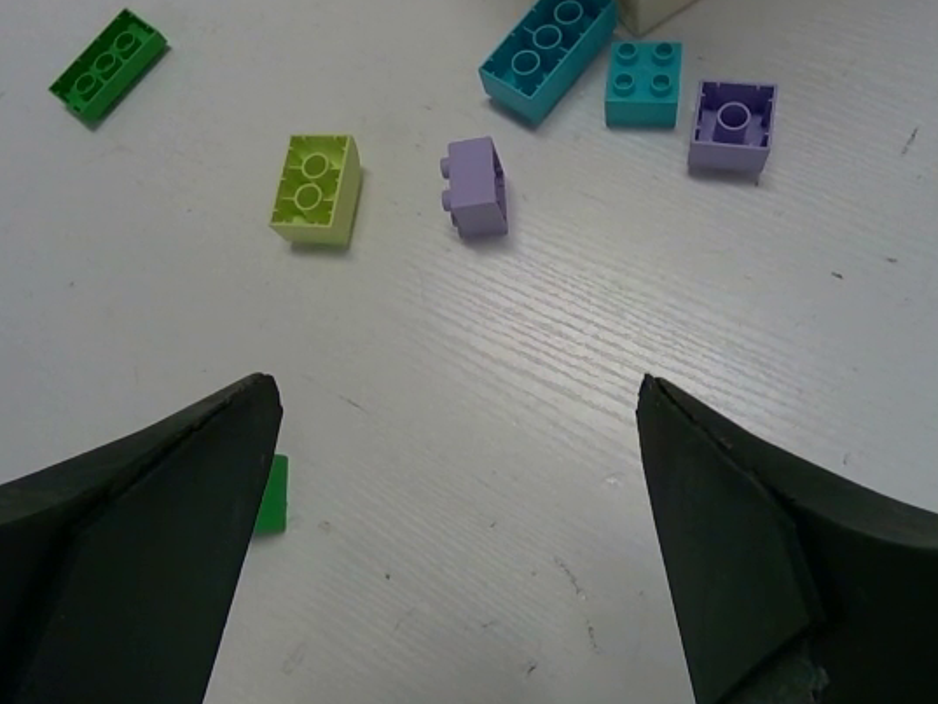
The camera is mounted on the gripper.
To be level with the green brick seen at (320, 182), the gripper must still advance 6.6 inches.
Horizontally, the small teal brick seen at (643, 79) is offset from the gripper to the right.
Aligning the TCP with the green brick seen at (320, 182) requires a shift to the left.
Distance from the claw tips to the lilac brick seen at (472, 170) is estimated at 6.3 inches.
